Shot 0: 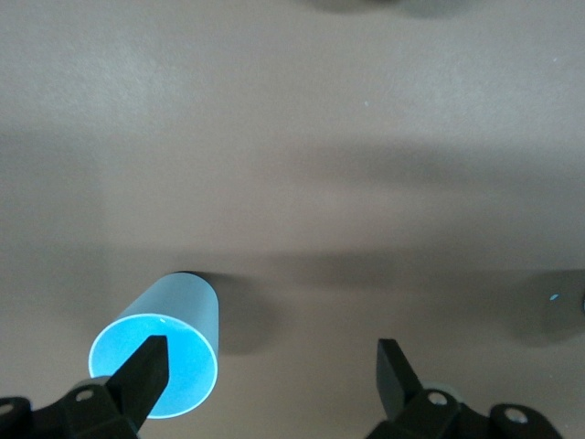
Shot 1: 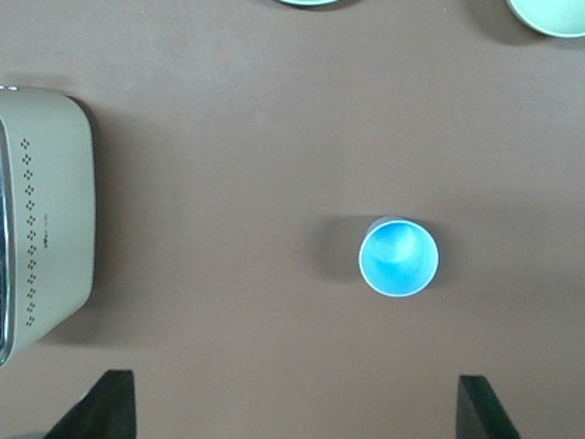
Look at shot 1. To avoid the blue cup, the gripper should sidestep left.
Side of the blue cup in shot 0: left.
